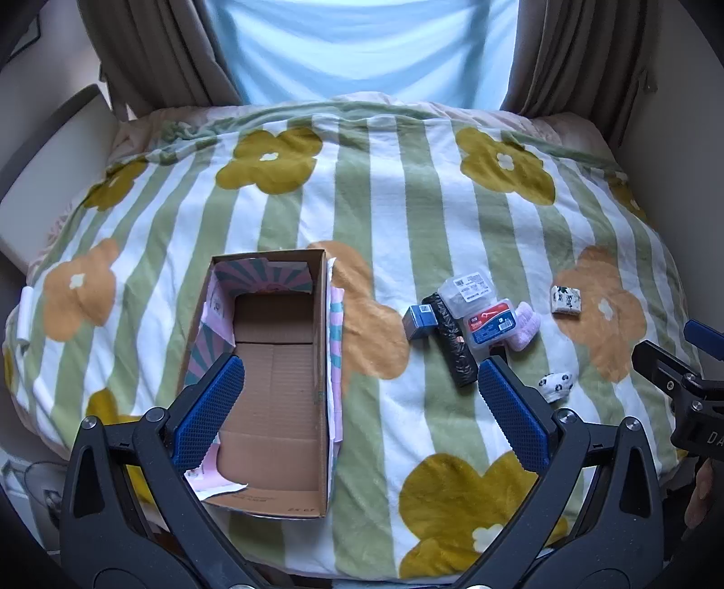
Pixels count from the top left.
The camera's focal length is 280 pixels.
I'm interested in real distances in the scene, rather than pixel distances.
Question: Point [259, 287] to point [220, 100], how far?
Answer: That's roughly 0.886 m.

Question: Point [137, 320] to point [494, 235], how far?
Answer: That's roughly 0.685 m.

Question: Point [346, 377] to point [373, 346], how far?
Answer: That's roughly 0.060 m.

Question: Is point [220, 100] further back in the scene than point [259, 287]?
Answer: yep

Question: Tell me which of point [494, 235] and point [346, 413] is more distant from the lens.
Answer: Point [494, 235] lies farther out.

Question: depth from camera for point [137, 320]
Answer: I'd say 0.395 m.

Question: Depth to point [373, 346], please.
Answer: Its depth is about 0.395 m.

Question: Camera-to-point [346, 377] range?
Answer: Somewhere near 0.367 m.

